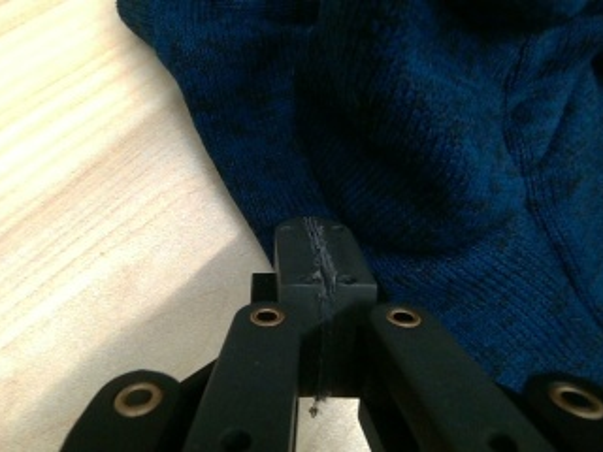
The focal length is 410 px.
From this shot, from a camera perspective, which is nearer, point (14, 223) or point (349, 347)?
point (349, 347)

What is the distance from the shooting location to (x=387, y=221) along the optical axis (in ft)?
0.375

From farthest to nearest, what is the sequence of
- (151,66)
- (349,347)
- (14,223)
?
(151,66) → (14,223) → (349,347)

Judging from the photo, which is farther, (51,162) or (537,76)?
(537,76)

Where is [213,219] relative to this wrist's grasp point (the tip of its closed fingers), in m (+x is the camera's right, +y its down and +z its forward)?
(-0.027, -0.009, 0.002)

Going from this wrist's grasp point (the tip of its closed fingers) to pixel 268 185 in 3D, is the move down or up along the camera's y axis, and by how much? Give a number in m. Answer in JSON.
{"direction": "up", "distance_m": 0.018}

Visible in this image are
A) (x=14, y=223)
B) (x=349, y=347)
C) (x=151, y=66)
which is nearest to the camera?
(x=349, y=347)

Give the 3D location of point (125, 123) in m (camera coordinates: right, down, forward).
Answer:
(-0.053, -0.031, 0.120)

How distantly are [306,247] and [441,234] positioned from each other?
0.046m

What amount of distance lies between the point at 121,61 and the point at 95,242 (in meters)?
0.060

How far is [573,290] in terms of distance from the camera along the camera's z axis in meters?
0.125

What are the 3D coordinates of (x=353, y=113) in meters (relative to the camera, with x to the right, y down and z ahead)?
(0.013, -0.028, 0.104)

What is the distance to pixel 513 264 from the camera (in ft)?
0.376

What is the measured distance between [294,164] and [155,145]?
0.045 metres

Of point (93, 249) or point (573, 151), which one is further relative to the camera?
point (573, 151)

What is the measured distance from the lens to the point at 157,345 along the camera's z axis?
104mm

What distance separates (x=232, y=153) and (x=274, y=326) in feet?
0.217

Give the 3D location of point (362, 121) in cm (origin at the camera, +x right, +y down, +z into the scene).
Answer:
(1.5, -2.6, 10.3)

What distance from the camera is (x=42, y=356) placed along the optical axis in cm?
9.8

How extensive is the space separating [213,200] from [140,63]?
53 millimetres

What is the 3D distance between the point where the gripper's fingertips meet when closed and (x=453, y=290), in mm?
41

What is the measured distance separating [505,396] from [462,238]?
65mm

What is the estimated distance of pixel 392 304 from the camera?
0.249ft

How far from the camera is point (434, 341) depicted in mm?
66

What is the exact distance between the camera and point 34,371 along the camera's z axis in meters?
0.097

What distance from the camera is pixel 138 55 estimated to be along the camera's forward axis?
12.8 centimetres

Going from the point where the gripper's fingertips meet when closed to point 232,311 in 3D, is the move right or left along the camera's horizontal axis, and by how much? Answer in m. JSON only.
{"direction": "left", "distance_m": 0.020}
